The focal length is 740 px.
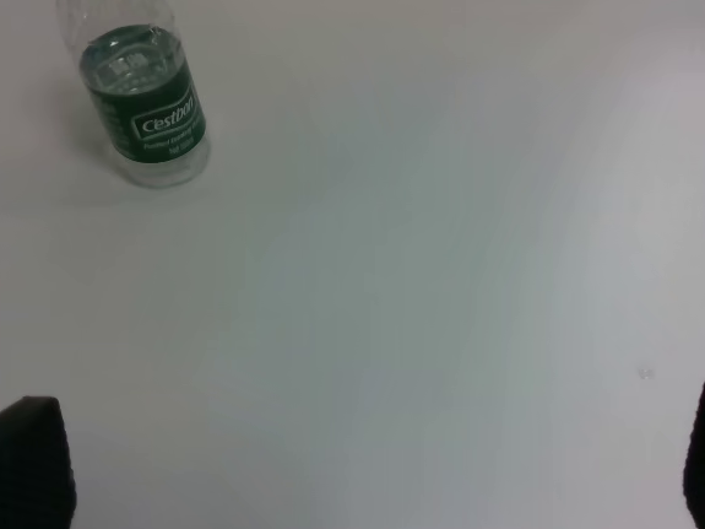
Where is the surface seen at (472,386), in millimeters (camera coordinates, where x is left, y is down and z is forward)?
(-63, 63, 385)

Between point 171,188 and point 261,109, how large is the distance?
90 millimetres

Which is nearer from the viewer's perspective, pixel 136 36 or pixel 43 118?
pixel 136 36

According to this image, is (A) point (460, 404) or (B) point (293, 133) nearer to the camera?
(A) point (460, 404)

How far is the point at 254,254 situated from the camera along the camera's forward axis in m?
0.441

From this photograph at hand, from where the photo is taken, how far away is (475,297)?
16.47 inches

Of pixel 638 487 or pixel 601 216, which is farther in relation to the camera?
pixel 601 216

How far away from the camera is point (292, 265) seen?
0.435 metres

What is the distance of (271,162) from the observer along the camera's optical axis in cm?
48.6

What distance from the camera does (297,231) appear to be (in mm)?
451

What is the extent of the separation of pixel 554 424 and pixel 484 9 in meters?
0.351

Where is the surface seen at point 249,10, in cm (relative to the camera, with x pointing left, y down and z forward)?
(8.1, -19.9, 58.9)

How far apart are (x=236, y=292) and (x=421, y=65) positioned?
23.3 centimetres

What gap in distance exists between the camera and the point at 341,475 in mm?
357

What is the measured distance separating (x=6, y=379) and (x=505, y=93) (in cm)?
36.5

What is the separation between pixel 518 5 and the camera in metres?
0.586

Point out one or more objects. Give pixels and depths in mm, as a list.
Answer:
- bottle (137,93): 408 mm

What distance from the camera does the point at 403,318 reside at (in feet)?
1.348
